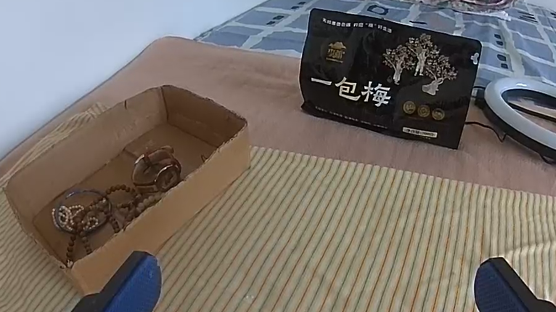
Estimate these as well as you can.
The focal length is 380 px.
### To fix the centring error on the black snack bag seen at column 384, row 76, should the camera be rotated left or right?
right

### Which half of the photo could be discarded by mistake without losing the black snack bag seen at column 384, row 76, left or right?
left

